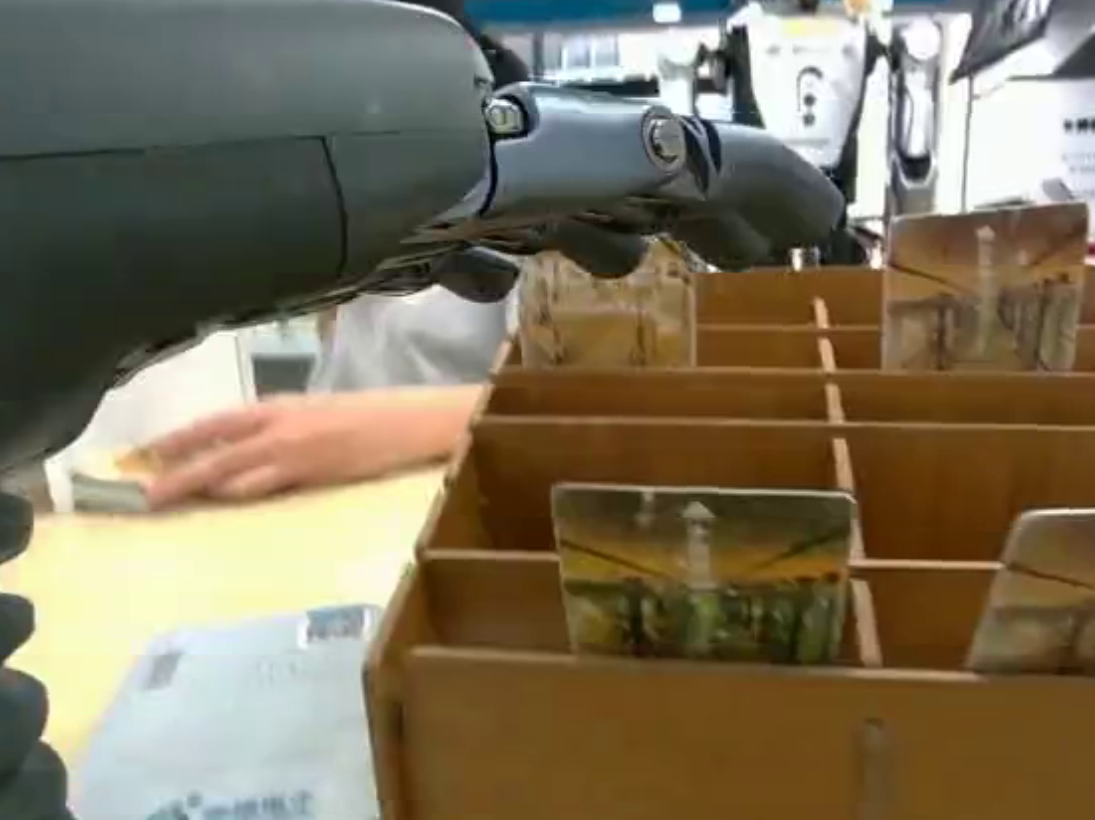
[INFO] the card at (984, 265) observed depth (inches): 9
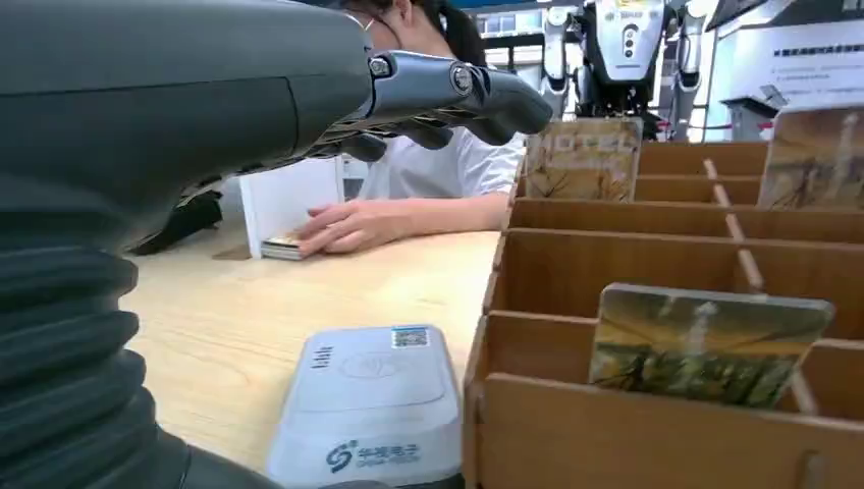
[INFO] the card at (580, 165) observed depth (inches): 8
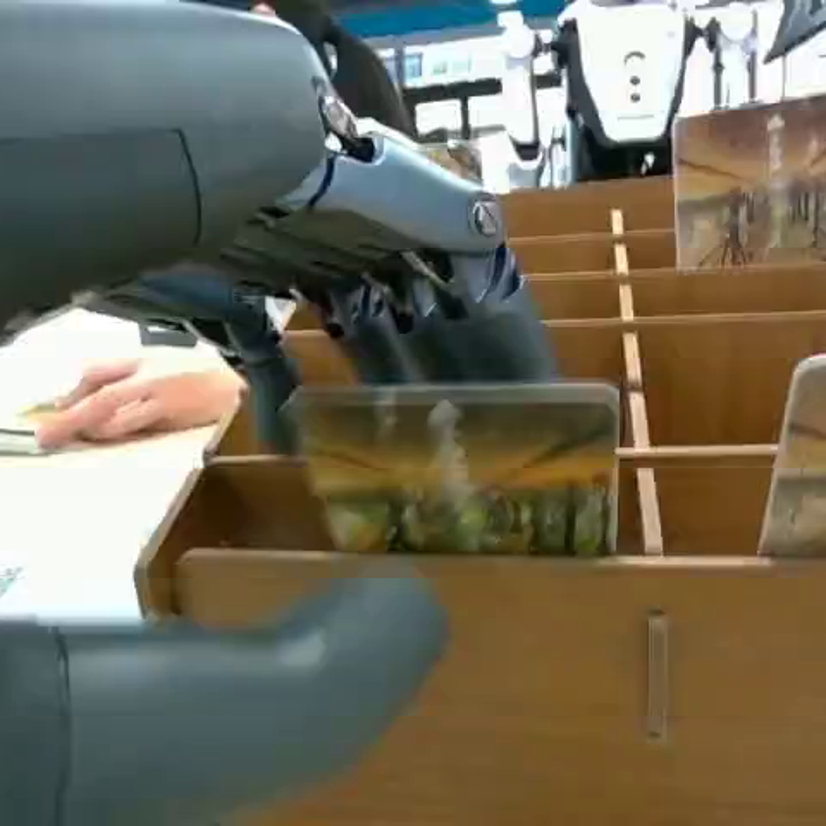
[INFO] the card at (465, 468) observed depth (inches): 5
